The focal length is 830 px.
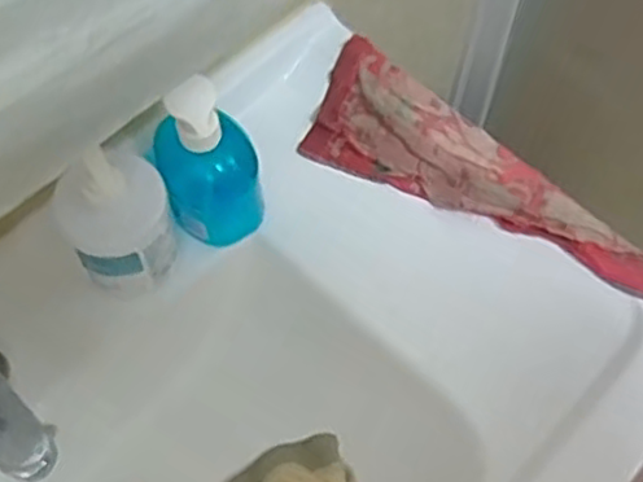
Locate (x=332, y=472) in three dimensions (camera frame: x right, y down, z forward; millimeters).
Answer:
(7, 137, 493)

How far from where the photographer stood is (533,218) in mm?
677

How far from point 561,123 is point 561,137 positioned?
0.082 feet

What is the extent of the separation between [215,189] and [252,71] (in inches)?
5.09

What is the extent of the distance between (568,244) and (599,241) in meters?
0.03

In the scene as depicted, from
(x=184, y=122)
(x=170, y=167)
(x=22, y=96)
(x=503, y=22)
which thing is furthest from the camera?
(x=503, y=22)

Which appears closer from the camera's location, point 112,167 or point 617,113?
point 112,167

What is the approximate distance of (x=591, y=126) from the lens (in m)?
1.12

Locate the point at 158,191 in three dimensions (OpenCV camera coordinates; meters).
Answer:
(-0.121, -0.037, 0.621)

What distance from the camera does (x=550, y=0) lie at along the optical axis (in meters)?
0.99

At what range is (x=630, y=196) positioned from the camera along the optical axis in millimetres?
1170

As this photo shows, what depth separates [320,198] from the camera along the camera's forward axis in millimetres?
732

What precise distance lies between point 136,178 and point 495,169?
30.2cm

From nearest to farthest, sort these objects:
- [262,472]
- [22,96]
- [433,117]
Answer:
1. [22,96]
2. [262,472]
3. [433,117]

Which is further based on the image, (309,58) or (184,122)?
(309,58)

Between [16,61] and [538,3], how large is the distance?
800 mm

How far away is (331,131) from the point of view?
743 mm

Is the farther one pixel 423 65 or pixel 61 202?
pixel 423 65

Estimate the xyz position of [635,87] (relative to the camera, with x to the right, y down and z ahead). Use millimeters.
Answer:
(402, -196, 1053)

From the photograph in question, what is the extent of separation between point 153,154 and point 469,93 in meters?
0.55

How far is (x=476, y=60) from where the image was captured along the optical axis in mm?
1040

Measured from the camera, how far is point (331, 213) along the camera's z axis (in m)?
0.73

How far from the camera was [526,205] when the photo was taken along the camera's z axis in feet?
2.29
